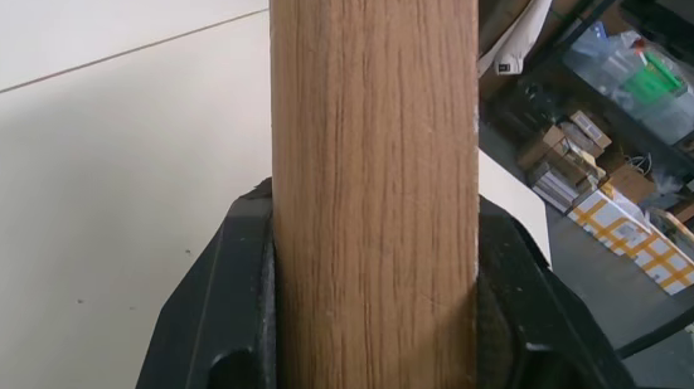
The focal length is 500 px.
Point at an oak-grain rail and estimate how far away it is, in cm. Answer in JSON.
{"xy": [375, 154], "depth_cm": 6.7}
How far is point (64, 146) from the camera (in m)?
0.26
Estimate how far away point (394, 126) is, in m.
0.07
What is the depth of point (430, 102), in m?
0.07
